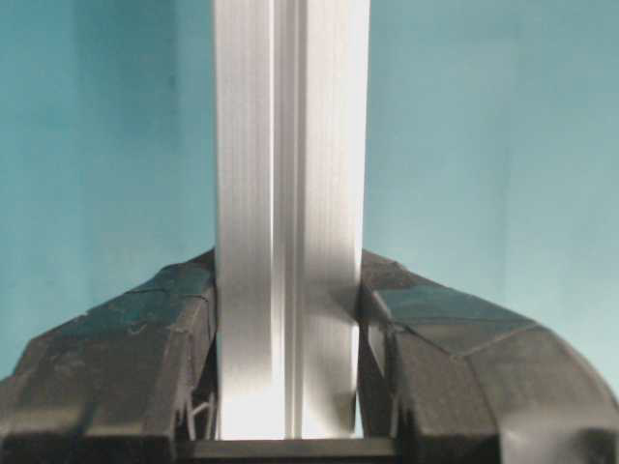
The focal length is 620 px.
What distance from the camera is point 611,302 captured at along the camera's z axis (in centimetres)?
36.2

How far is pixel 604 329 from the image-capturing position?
1.197ft

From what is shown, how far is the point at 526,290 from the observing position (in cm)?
35.8
